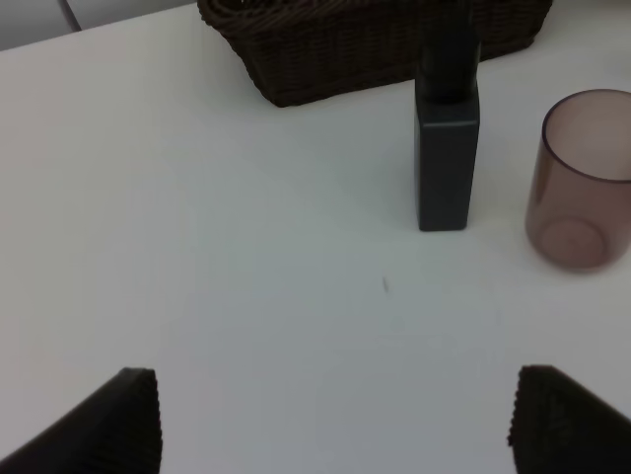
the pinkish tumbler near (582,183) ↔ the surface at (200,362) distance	0.250 m
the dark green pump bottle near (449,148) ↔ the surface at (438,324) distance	0.112 m
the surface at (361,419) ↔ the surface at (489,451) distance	0.073 m
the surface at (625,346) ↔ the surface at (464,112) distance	0.170 m
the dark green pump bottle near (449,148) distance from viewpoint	0.356 m
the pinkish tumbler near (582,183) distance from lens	0.316 m
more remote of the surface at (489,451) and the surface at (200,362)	the surface at (200,362)
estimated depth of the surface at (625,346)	0.362 m
